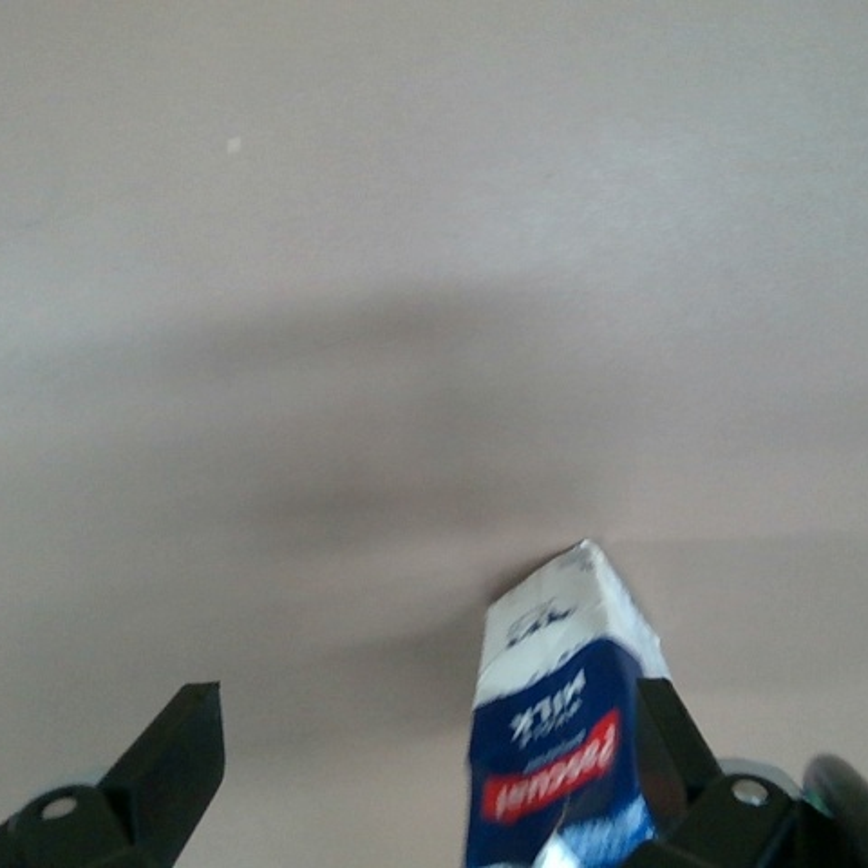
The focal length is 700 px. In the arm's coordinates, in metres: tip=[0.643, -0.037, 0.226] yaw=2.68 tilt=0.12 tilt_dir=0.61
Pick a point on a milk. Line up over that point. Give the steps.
Milk: pixel (557, 751)
Spot straight below the gripper: (474, 455)
Error right in the image: about 0.036 m
Error up in the image: about -0.067 m
Image right, in the arm's axes = (cos(yaw), sin(yaw)) = (cos(2.68), sin(2.68)) = (-0.895, 0.445)
Image up, in the arm's axes = (-sin(yaw), cos(yaw)) = (-0.445, -0.895)
Move = error right * image right + error up * image up = 0.036 * (-0.895, 0.445) + (-0.067) * (-0.445, -0.895) = (-0.002, 0.076) m
New position = tip + move = (0.643, -0.037) + (-0.002, 0.076) = (0.641, 0.039) m
Distance to move = sqrt((-0.002)^2 + 0.076^2) = 0.076 m
Lined up already (within 0.02 m)? 0.076 >= 0.02, so no
